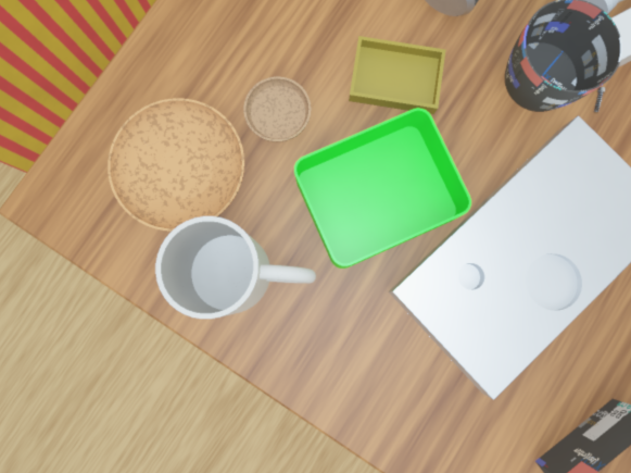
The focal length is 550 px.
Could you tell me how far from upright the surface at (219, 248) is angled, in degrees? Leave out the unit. 90
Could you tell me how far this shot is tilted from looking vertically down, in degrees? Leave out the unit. 6
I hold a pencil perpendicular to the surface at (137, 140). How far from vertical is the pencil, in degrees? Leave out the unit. 44
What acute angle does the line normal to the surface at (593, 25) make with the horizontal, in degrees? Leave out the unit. 3
